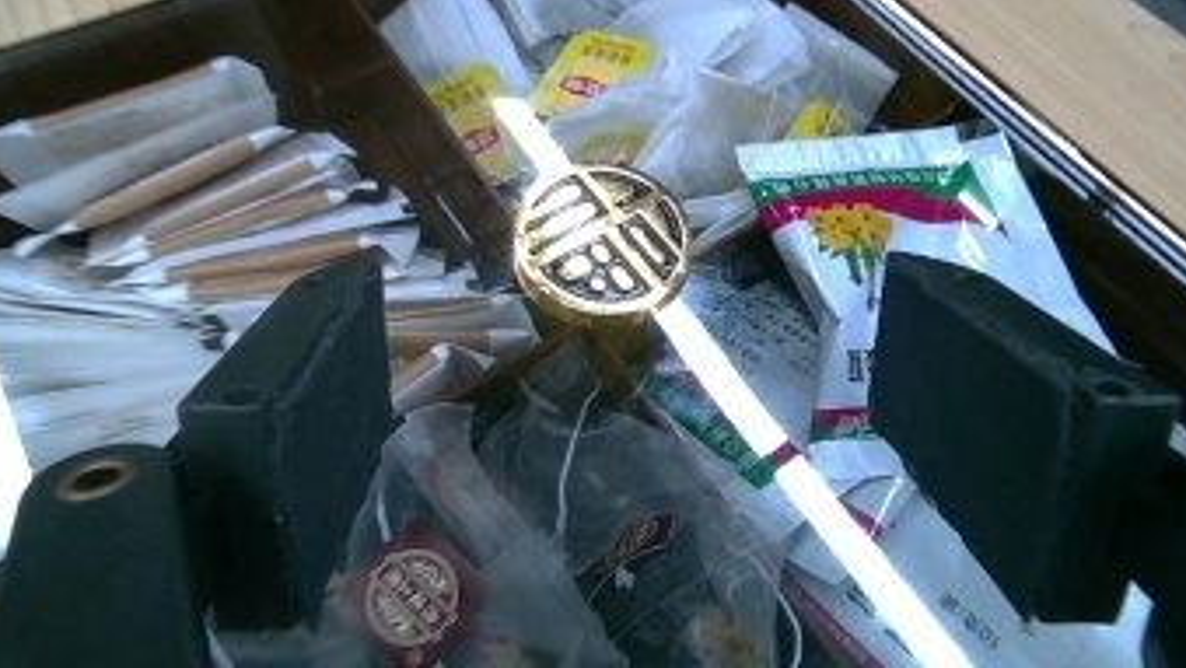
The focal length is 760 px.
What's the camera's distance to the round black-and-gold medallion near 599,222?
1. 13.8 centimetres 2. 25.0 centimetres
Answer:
1
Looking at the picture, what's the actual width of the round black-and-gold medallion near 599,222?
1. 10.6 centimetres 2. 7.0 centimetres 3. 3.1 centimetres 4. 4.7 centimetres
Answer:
3
